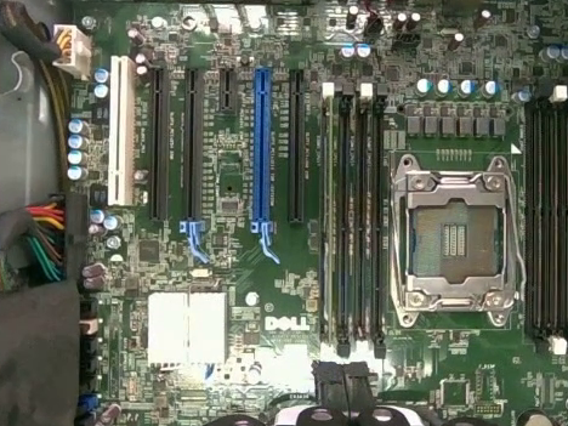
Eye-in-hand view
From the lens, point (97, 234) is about 11.4 in away.
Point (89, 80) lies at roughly 11.5 in from the camera.
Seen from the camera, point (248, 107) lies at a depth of 11.4 in.
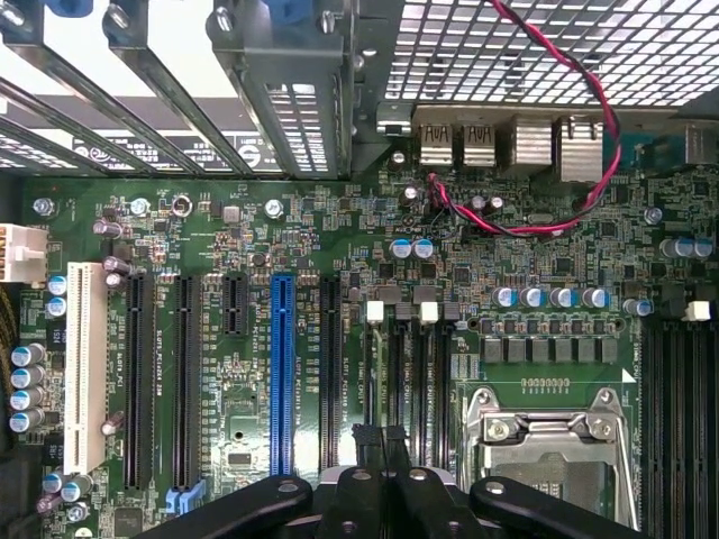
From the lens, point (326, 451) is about 7.6 in away.
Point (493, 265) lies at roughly 7.8 in from the camera.
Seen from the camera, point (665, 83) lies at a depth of 5.7 in.
